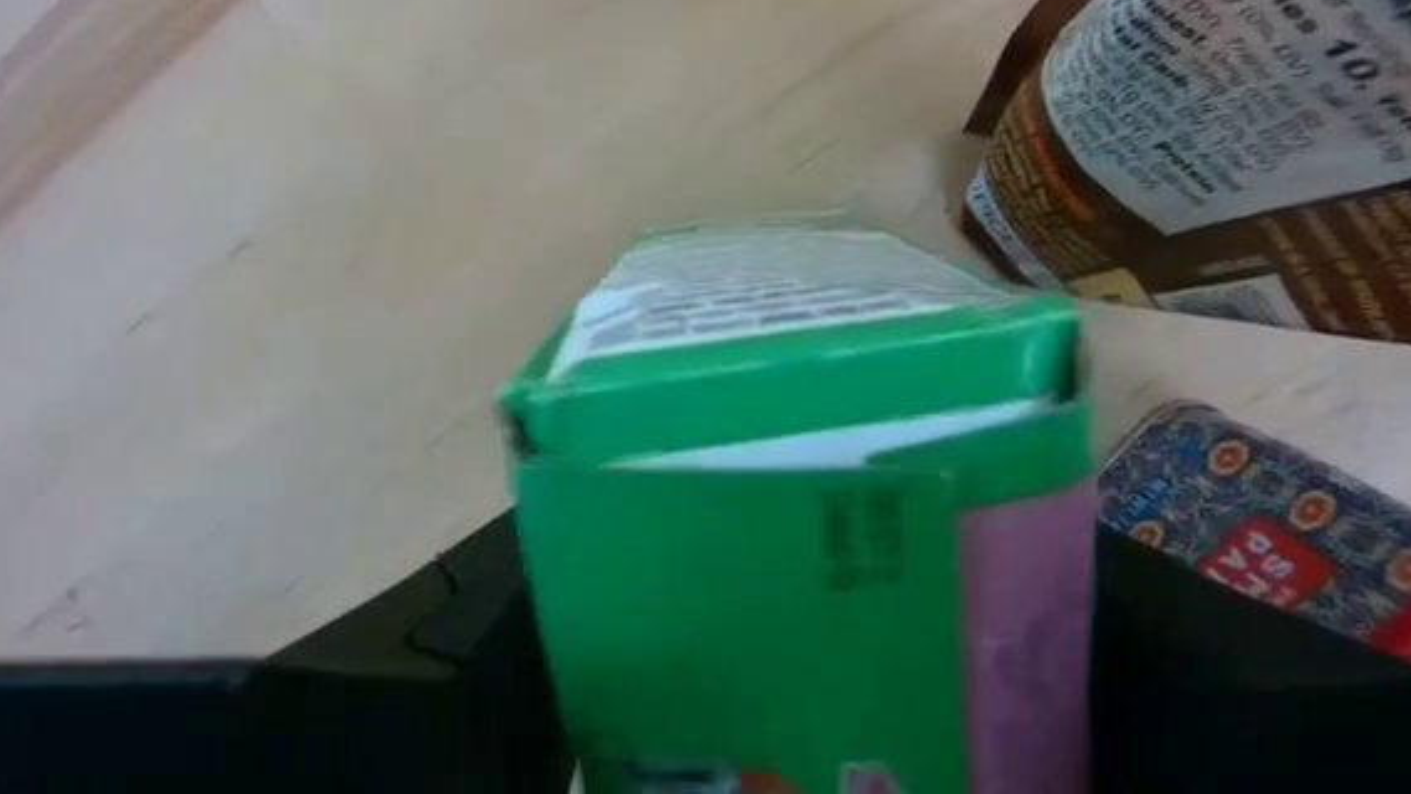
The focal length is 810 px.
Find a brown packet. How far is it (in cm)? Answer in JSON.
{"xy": [1233, 112], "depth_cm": 9.9}
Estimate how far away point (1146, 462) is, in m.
0.173
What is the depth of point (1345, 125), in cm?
9.0
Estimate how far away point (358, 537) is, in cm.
18.4
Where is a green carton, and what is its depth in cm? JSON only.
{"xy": [797, 405], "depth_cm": 5.7}
